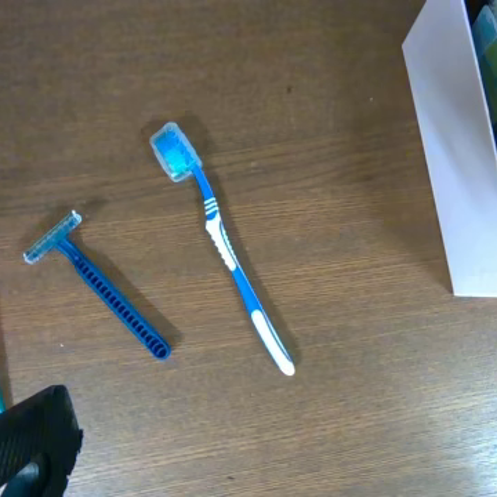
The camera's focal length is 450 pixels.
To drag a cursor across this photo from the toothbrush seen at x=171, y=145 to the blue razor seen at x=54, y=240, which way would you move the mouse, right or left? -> left
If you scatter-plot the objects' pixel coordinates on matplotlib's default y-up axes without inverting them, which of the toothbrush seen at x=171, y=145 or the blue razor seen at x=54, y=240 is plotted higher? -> the blue razor
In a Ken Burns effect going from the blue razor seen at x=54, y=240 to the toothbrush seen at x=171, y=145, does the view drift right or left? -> right
